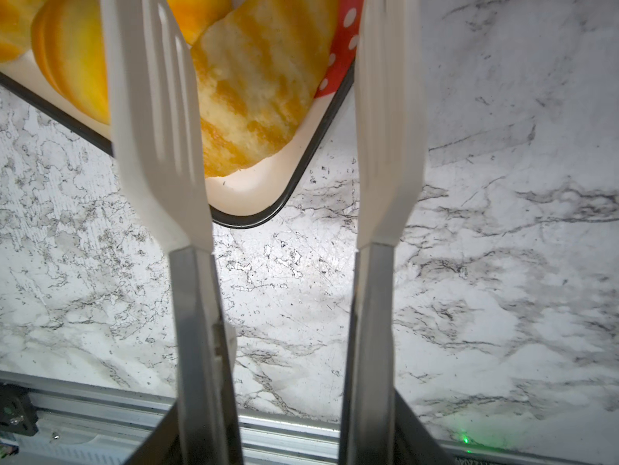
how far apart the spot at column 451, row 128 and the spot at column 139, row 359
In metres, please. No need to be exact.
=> 0.34 meters.
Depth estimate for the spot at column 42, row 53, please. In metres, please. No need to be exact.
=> 0.12 meters.
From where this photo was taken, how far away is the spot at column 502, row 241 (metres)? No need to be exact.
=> 0.18 meters.
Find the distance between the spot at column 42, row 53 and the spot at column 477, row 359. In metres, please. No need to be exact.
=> 0.34 meters.
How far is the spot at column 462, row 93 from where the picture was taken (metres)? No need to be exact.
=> 0.16 meters.
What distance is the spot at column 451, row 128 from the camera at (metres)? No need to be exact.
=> 0.16 meters.
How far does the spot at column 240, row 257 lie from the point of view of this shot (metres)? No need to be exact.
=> 0.21 meters.
